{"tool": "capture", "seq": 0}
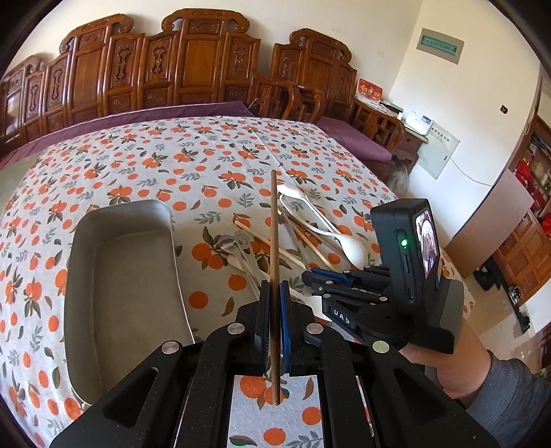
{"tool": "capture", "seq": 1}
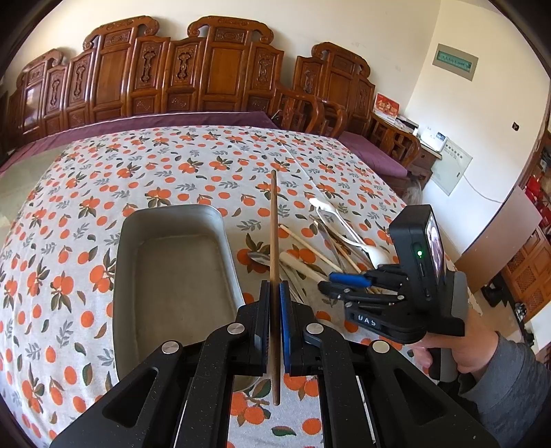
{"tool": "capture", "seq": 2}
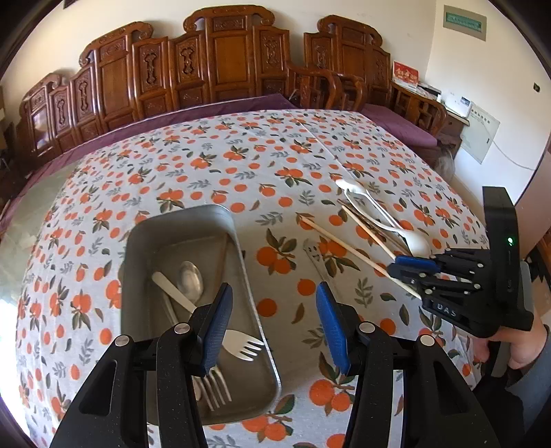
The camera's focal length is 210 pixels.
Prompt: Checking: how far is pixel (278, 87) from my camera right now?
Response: 41.4 inches

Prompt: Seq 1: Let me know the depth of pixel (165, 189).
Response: 13.2 inches

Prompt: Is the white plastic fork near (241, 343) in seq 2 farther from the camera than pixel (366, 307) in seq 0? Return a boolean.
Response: true

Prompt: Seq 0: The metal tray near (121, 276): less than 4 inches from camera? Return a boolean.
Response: false

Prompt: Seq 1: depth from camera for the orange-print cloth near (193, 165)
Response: 15.9 inches

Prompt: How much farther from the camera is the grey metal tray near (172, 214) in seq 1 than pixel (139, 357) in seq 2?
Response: 7.1 inches

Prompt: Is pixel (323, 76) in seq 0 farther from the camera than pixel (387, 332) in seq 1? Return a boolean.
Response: true

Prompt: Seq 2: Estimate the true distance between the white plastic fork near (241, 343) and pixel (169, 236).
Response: 6.0 inches

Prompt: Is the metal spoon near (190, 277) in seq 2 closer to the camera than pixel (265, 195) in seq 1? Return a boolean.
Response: true

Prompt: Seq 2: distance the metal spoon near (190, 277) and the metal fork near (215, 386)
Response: 4.5 inches

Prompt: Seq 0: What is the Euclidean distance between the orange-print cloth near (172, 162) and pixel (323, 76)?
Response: 54.7 inches

